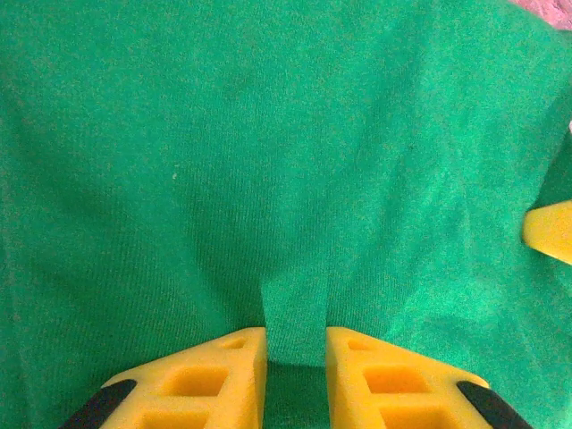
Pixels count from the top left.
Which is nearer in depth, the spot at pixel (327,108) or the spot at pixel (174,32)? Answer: spot at pixel (174,32)
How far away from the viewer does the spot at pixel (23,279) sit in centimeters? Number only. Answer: 7.0
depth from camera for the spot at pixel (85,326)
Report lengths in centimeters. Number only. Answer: 7.3
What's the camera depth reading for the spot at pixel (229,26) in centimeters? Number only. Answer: 10.0
